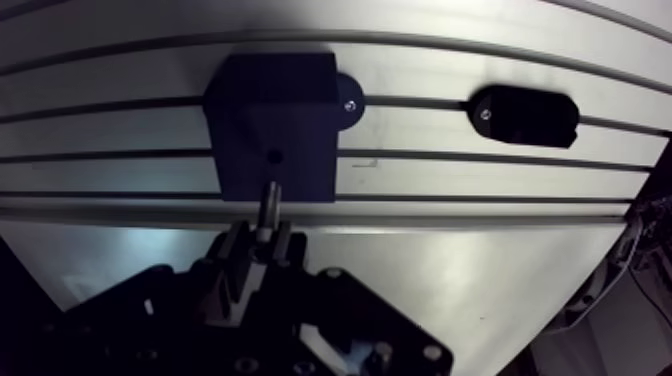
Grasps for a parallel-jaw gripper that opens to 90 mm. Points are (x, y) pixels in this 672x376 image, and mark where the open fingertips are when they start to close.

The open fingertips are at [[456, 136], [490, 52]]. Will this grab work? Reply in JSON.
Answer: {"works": false, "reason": "slips"}

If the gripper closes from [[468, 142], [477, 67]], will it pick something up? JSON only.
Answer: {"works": false, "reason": "slips"}

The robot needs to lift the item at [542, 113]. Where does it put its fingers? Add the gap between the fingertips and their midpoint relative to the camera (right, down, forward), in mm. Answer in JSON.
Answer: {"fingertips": [[514, 148], [550, 71]], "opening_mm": 75, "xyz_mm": [159, -69, 269]}

